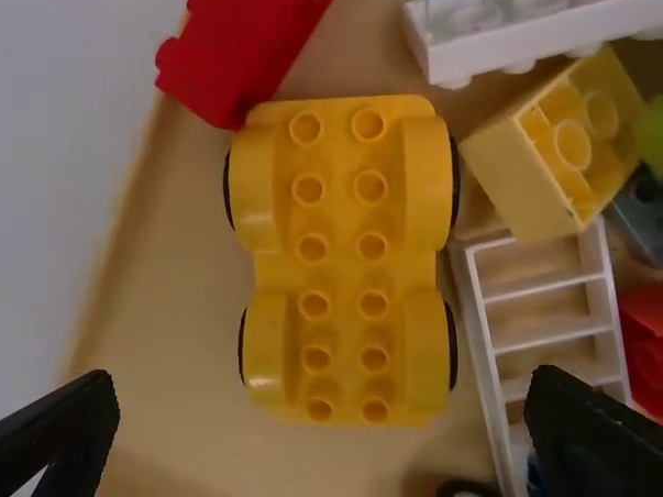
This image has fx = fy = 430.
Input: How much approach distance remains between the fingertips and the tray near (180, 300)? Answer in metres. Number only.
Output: 0.06
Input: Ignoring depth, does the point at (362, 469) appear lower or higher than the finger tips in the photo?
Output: lower
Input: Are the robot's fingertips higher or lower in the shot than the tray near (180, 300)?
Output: lower
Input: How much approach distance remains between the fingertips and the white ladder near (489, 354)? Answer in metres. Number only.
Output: 0.03
